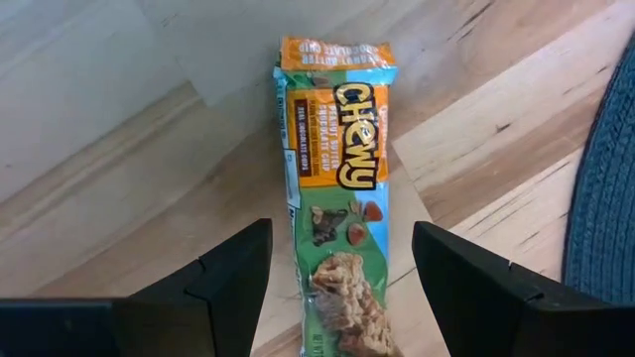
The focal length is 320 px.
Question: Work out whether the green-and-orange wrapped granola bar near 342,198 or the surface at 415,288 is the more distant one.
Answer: surface at 415,288

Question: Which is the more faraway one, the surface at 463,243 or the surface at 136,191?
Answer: surface at 136,191

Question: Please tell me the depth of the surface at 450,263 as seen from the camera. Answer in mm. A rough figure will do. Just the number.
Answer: 81

